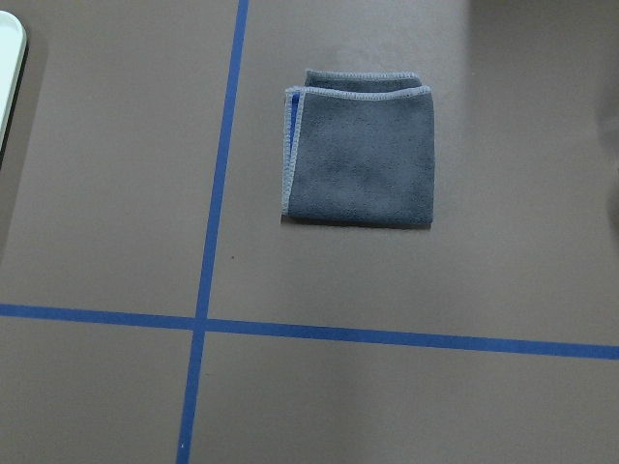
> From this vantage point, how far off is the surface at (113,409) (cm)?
Depth: 35.6 cm.
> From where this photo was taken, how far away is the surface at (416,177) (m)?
Roughly 0.375 m from the viewpoint.
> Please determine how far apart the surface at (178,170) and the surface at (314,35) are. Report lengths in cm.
Best guess: 18.1 cm.
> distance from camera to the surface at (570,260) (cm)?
36.1 cm or so.
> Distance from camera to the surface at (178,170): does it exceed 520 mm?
Nope
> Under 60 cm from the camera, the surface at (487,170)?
Yep
